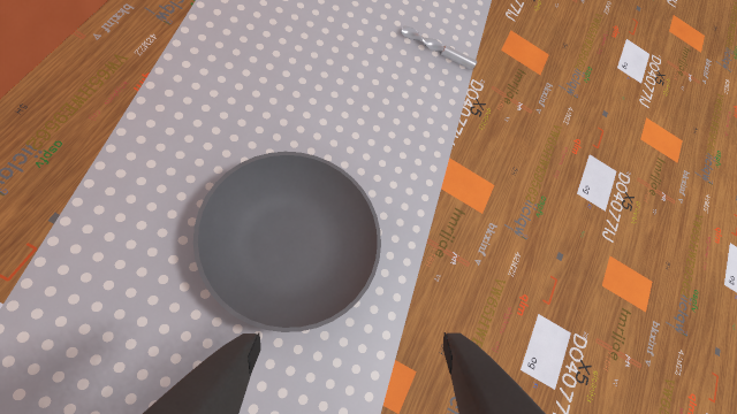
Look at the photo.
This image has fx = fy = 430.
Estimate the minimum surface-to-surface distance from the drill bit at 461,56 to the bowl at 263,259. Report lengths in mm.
176 millimetres
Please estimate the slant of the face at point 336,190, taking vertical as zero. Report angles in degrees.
41 deg
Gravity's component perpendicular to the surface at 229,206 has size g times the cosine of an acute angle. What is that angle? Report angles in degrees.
45 deg
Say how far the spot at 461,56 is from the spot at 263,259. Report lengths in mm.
277 millimetres
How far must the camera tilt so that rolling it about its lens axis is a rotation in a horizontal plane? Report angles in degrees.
23 deg
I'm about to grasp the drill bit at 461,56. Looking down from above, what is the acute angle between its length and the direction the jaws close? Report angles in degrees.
20 deg
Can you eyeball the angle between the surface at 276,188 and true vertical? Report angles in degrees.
53 deg
